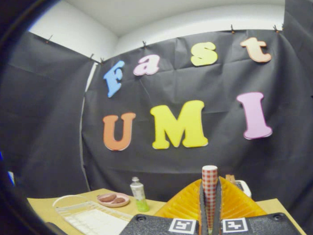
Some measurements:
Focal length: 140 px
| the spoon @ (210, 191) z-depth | 11.8 cm. |
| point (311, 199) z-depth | 32.7 cm. |
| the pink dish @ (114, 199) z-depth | 68.0 cm. |
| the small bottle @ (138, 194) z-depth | 58.5 cm. |
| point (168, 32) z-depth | 142.4 cm. |
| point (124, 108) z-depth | 108.4 cm. |
